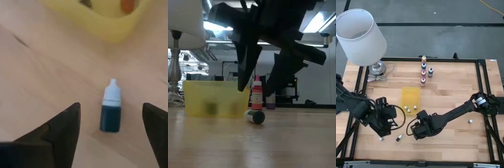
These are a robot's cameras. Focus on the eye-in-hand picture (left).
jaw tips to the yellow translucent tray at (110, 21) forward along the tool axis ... 7.5 centimeters
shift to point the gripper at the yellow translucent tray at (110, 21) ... 0.0 centimeters to the left / 6.1 centimeters up
